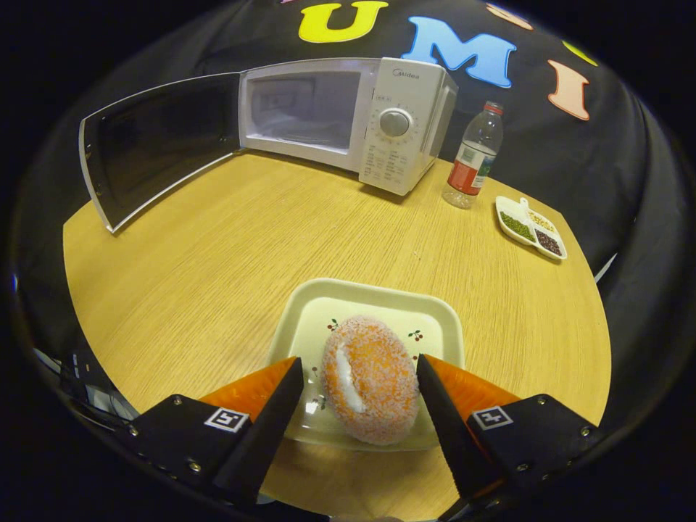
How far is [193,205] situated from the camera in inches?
11.75

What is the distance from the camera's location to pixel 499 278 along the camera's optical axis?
0.813 ft

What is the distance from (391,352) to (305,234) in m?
0.187

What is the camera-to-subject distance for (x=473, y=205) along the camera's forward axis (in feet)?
1.208

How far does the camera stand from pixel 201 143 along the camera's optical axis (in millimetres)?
339

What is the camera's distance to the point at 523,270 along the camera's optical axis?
0.856ft

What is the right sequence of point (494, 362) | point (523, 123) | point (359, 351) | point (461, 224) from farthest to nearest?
point (523, 123) > point (461, 224) > point (494, 362) > point (359, 351)

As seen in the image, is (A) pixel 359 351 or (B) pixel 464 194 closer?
(A) pixel 359 351

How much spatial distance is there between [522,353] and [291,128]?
56.2cm

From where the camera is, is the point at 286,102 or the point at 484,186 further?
the point at 484,186

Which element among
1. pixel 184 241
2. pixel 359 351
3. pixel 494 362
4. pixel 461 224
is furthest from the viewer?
pixel 461 224

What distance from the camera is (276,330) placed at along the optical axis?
17.2cm

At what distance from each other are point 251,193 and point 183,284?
0.627 feet

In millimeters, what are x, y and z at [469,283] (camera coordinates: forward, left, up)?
(239, -138, -28)

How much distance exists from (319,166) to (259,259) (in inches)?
10.34

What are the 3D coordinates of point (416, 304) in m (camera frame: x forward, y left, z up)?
(0.199, -0.061, -0.045)

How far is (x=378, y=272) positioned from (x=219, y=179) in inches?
13.63

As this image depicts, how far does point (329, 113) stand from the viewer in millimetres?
345

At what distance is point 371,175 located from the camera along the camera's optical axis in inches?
12.52

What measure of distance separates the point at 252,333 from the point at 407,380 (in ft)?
0.430

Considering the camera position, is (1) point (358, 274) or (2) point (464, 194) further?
(2) point (464, 194)

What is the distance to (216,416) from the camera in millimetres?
62

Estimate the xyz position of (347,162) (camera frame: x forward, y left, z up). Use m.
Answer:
(0.348, 0.002, 0.183)
